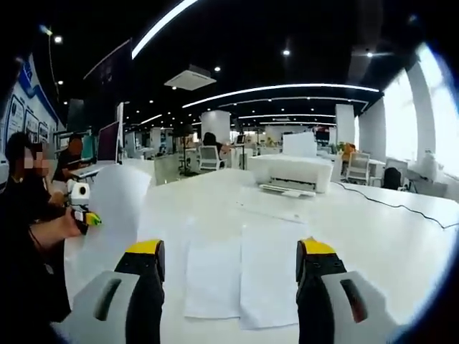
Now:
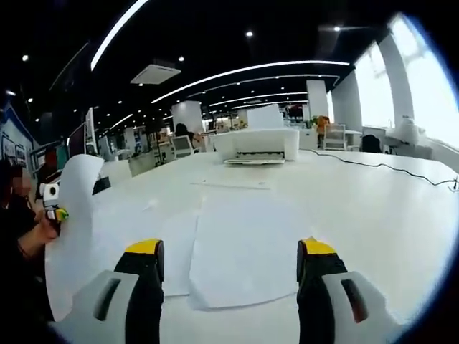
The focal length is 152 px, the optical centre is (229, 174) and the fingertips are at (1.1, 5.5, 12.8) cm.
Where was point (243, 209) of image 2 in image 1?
[282, 242]
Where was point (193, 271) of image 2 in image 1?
[244, 298]
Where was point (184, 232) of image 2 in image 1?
[227, 258]
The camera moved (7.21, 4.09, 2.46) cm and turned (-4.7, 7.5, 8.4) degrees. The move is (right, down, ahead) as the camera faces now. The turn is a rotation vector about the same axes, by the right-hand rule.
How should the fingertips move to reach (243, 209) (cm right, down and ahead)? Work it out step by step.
Match in image 1: (282, 242)
Lens distortion: too large to triangulate
Depth by eye ≈ 31.7 cm
Right of the camera ≈ 2.9 cm
Down from the camera ≈ 7.6 cm
Offset = (right, down, depth) − fingertips = (2.9, 7.6, 31.7) − (1.1, 5.5, 12.8) = (1.8, 2.1, 18.9) cm
Between the fingers? no
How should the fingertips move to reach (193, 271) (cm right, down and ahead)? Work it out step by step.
Match in image 1: (244, 298)
Lens distortion: too large to triangulate
Depth by eye ≈ 16.9 cm
Right of the camera ≈ -4.8 cm
Down from the camera ≈ 13.2 cm
Offset = (right, down, depth) − fingertips = (-4.8, 13.2, 16.9) − (1.1, 5.5, 12.8) = (-5.9, 7.7, 4.1) cm
Between the fingers? no
